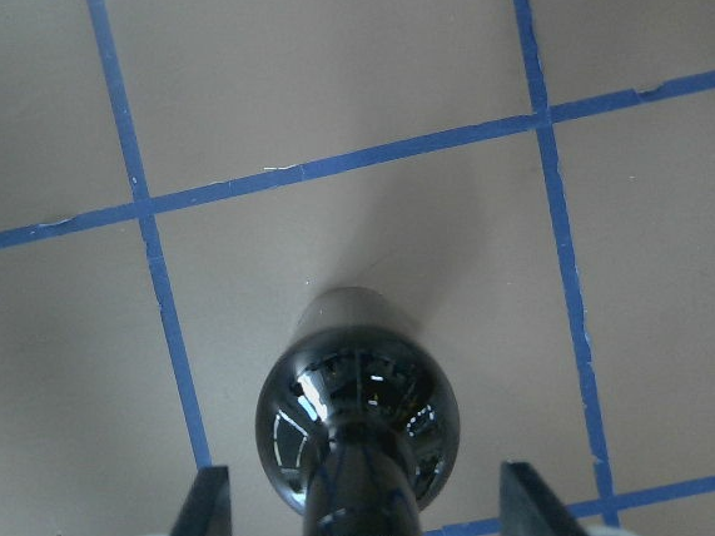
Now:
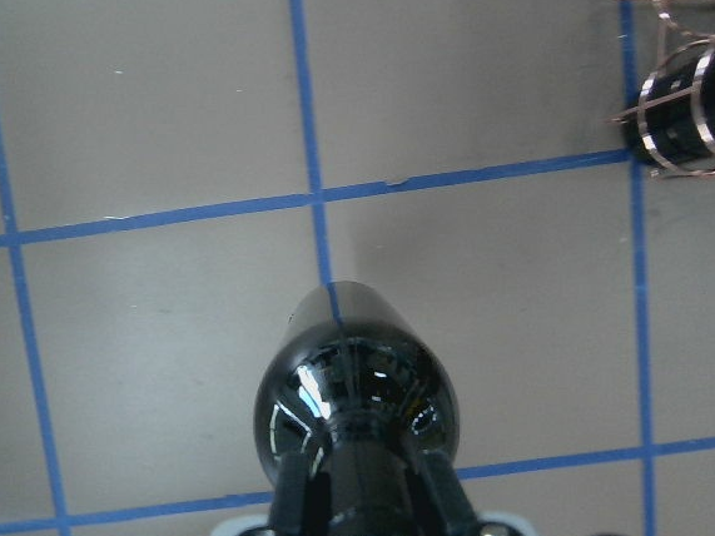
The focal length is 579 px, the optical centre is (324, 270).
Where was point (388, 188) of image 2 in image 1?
[639, 98]
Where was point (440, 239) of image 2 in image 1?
[710, 161]
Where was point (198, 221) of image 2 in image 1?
[387, 163]
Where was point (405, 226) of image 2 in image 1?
[663, 146]
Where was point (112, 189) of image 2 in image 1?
[271, 131]
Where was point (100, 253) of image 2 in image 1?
[260, 217]
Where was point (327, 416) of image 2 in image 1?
moved
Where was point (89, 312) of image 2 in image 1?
[249, 296]
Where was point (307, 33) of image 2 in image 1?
out of view
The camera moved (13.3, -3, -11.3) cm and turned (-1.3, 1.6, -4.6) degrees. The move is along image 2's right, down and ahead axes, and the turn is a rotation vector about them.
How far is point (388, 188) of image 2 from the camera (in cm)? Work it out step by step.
Match in image 1: (639, 98)
Lens distortion: small
With the camera's turn undone = (639, 98) rotated by (1.3, -1.6, 4.6) degrees = (633, 111)
Shift in x = 633 − 388 = 245 px
Pixels from centre = 633 − 324 = 309 px
Depth = (focal length × move right − pixels from centre × move ahead) ÷ shift = (579 × 13.3 − 309 × (-11.3)) ÷ 245 = (7700.7 − (-3491.7)) ÷ 245 = 11192.4 ÷ 245 = 45.7 cm
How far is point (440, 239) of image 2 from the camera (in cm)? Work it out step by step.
Match in image 1: (710, 161)
Lens distortion: small
With the camera's turn undone = (710, 161) rotated by (1.3, -1.6, 4.6) degrees = (696, 180)
Shift in x = 696 − 440 = 256 px
Pixels from centre = 696 − 324 = 372 px
Depth = (focal length × move right − pixels from centre × move ahead) ÷ shift = (579 × 13.3 − 372 × (-11.3)) ÷ 256 = (7700.7 − (-4203.6)) ÷ 256 = 11904.3 ÷ 256 = 46.5 cm
